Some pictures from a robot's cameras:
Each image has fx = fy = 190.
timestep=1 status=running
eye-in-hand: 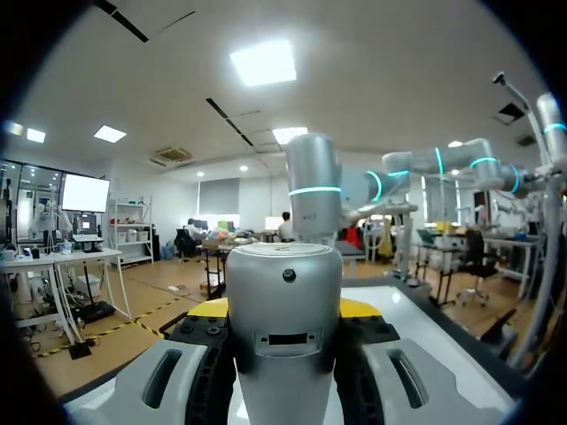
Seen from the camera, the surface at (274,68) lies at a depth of 146 centimeters.
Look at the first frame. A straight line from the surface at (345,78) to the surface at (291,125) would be 139 centimeters long.
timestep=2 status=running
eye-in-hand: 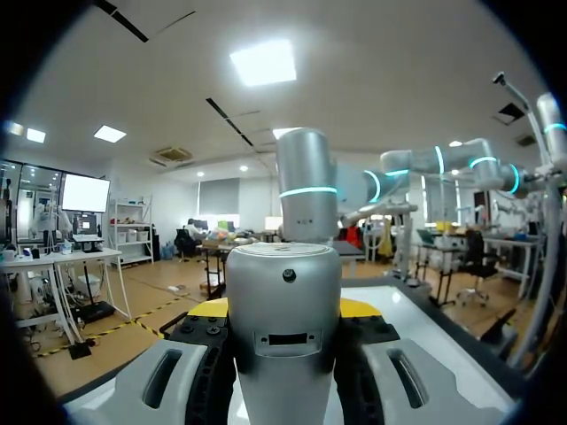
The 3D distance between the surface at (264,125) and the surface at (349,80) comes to 163 centimeters.
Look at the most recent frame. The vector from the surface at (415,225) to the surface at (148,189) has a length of 743 centimeters.
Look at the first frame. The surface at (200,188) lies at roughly 541 centimeters from the camera.
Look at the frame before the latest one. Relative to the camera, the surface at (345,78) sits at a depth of 164 centimeters.
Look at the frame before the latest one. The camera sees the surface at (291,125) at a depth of 289 centimeters.
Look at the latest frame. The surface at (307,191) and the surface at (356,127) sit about 321 centimeters from each other.
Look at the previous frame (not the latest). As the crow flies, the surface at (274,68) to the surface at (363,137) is 234 centimeters.
